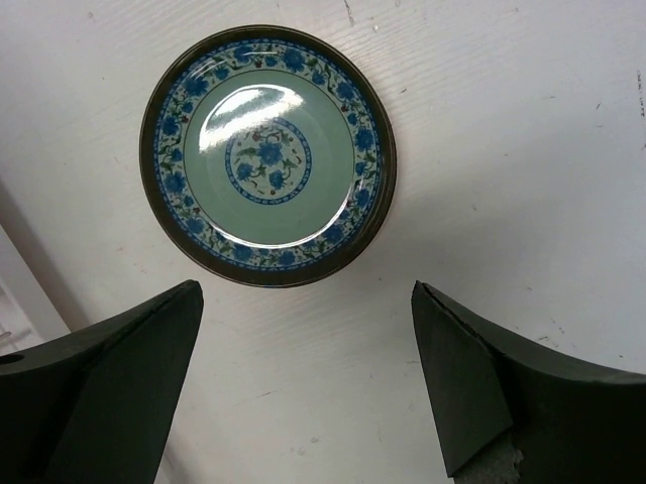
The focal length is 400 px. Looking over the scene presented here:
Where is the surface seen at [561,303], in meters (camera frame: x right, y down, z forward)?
(0.156, 0.036, 0.256)

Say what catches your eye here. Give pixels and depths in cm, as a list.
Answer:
- teal patterned plate [268, 151]: 24.3 cm

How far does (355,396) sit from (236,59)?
238 millimetres

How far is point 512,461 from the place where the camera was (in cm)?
7.6

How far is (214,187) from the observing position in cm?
25.1

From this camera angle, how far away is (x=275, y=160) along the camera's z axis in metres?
0.244

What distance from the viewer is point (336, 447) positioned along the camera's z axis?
30.2cm

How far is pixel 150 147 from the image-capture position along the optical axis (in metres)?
0.237

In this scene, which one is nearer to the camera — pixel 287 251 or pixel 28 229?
pixel 287 251

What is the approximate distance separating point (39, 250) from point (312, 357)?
0.702ft

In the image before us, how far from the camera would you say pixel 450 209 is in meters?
0.249

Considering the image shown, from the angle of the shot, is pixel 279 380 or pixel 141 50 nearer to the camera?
pixel 141 50

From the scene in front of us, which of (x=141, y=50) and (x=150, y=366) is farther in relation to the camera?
(x=141, y=50)

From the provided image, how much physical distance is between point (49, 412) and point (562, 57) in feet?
0.905

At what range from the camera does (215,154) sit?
247mm

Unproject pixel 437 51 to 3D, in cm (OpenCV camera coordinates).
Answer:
(6.6, -11.4, 22.8)

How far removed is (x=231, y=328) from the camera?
28.6 cm

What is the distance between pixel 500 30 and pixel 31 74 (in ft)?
0.960
